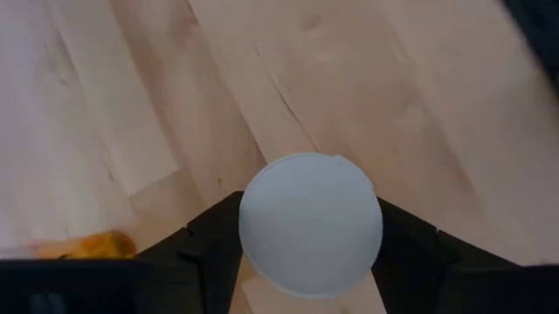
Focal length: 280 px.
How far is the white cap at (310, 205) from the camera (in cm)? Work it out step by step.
Real size ~ 4.1 cm
Opposite edges: (310, 153), (310, 296)
Size in pixels = 296 - 153 = 143 px
Distance from the camera = focal length * real size / size in pixels = 280 * 4.1 / 143 = 8.0 cm
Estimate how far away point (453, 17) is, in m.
0.153
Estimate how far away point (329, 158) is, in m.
0.084
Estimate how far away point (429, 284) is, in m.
0.064
